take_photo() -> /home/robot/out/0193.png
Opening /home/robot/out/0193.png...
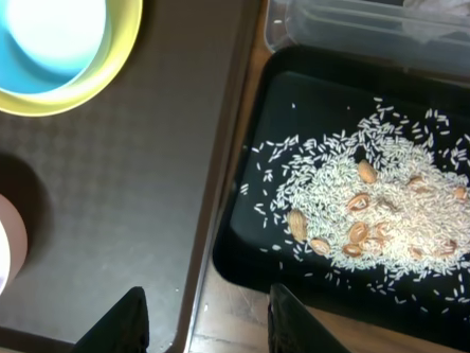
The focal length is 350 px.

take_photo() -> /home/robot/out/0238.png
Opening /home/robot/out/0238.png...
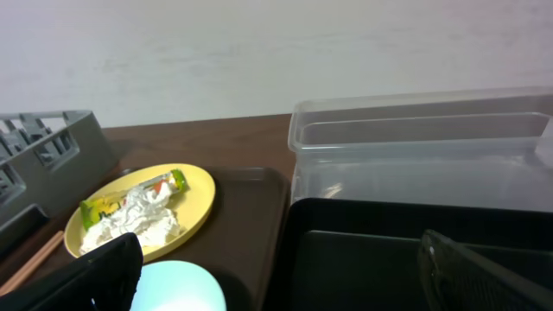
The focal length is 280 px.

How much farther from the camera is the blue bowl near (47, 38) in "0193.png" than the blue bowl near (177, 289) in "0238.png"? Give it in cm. 4.6 centimetres
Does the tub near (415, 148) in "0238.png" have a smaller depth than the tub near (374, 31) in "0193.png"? no
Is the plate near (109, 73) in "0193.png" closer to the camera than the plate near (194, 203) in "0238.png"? yes
